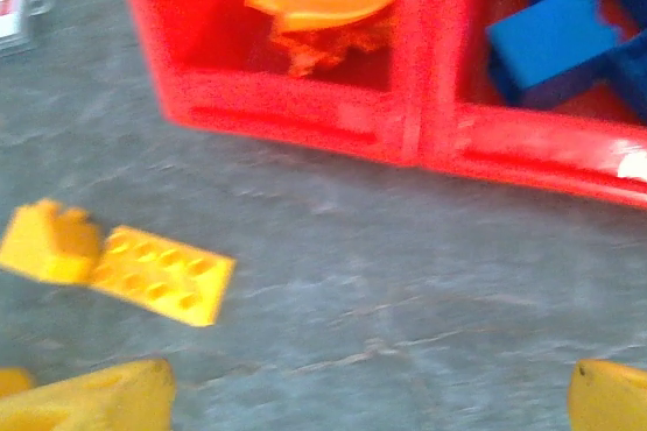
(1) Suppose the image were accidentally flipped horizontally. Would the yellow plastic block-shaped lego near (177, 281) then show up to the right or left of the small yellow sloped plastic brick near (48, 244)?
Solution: Left.
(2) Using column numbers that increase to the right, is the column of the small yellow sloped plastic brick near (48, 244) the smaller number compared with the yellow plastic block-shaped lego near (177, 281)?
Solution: Yes.
